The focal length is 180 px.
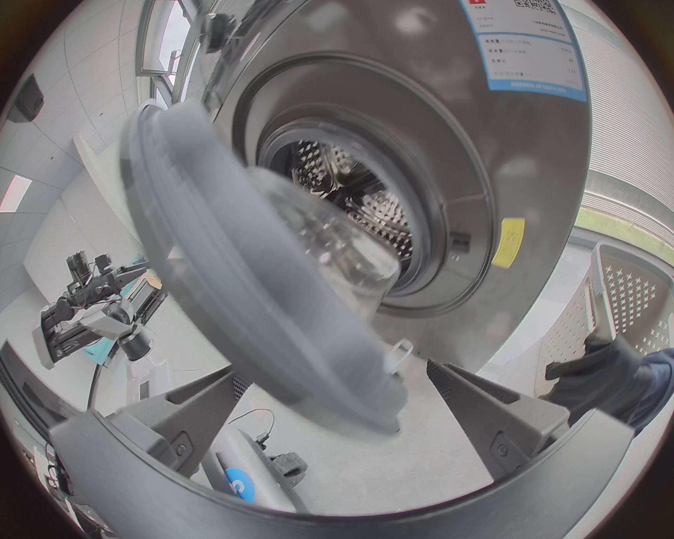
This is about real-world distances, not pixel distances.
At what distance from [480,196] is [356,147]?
12.0cm

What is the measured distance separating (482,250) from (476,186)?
0.07 metres

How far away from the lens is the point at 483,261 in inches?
6.17

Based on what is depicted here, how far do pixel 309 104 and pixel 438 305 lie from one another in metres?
0.32

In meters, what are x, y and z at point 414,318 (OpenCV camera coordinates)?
(0.152, 0.098, 0.339)

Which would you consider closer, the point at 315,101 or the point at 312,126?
the point at 315,101

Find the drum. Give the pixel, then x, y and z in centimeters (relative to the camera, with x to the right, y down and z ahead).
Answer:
(351,186), at (4.7, -27.3, 56.9)

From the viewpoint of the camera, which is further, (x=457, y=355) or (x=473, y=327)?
(x=457, y=355)

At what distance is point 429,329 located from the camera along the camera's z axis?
0.33 m

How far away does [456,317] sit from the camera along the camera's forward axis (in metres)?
0.25

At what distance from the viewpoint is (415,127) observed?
0.11m

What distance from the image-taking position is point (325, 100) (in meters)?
0.13

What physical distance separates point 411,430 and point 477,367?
24.7cm

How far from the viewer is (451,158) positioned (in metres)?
0.11

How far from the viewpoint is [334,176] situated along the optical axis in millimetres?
586

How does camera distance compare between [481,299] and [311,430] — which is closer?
[481,299]

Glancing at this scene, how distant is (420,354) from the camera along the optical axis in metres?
0.47

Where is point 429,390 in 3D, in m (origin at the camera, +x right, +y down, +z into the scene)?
(0.261, 0.347, 0.430)
